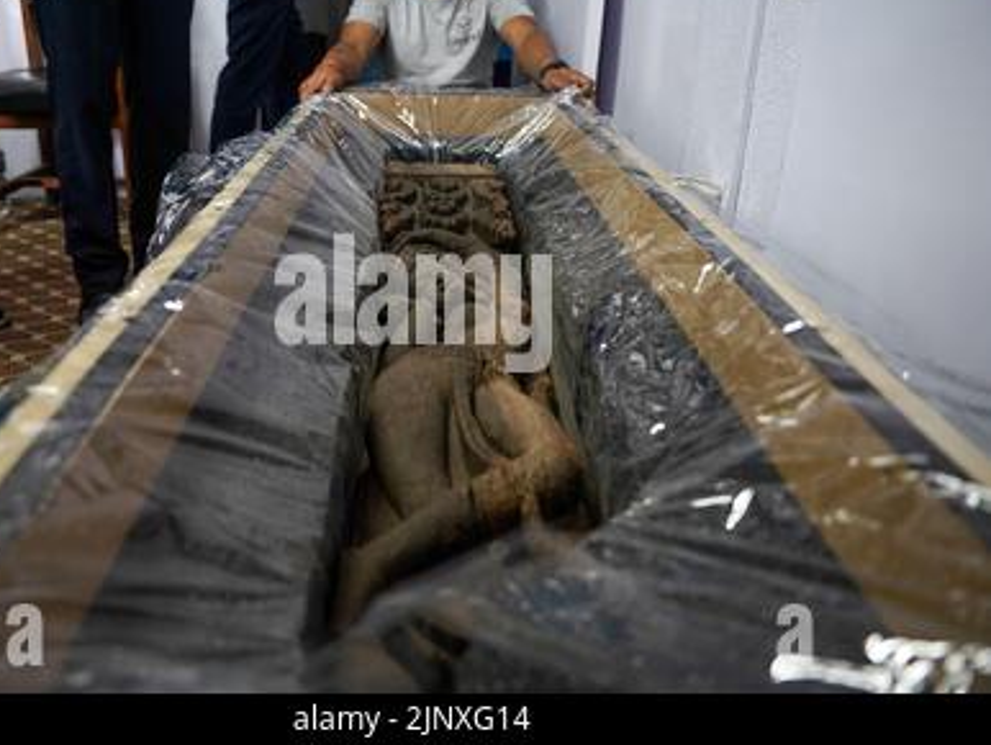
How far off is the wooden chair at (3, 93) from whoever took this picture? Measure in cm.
396.9 cm.
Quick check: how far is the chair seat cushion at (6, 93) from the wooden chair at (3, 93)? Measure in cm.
1.0 cm.
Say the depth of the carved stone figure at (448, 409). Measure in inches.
80.2 in.
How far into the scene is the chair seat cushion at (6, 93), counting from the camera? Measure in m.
3.967 m.
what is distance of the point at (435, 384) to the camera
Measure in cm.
205.4 cm.
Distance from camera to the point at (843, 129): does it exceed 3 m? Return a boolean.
False
